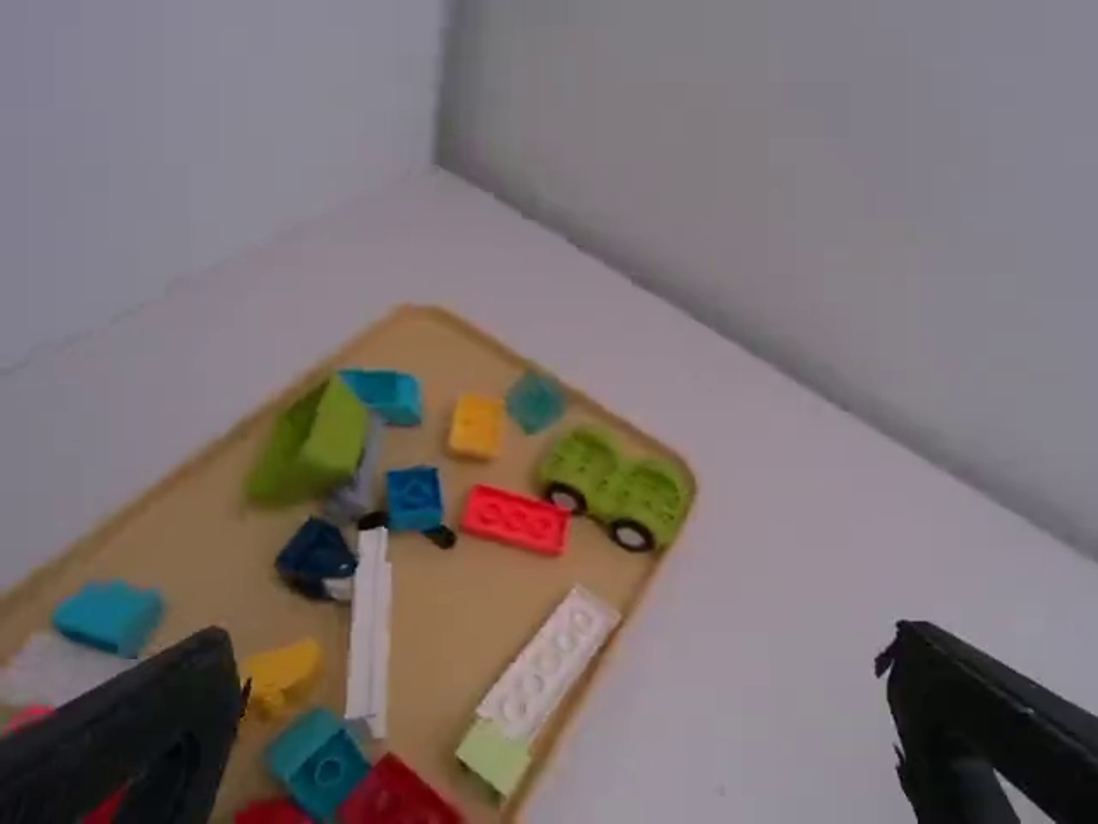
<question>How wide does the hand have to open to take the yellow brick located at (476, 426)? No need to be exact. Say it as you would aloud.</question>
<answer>thirty-five millimetres</answer>
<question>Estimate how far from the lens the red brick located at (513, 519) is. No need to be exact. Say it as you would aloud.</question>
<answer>four hundred twenty-two millimetres</answer>
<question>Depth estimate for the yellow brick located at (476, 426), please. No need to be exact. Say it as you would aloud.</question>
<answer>four hundred forty-six millimetres</answer>
